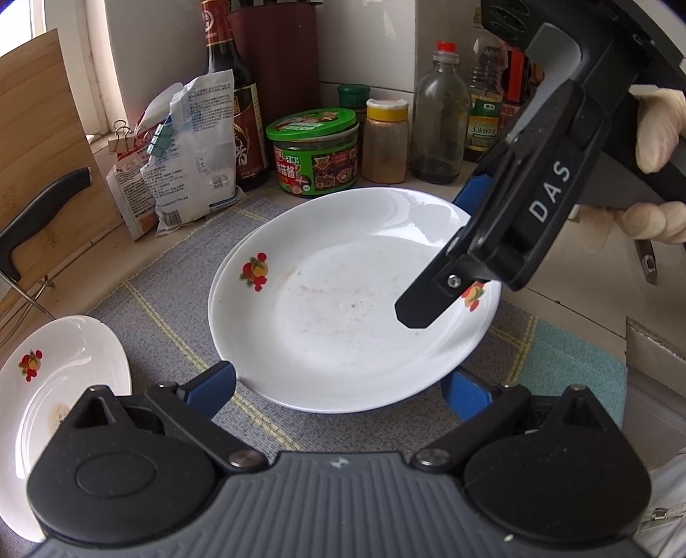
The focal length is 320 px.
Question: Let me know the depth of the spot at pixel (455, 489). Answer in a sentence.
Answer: The spot at pixel (455, 489) sits 49 mm from the camera.

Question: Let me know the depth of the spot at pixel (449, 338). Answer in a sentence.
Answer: The spot at pixel (449, 338) sits 151 mm from the camera.

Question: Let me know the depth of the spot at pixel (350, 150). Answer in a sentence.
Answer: The spot at pixel (350, 150) sits 323 mm from the camera.

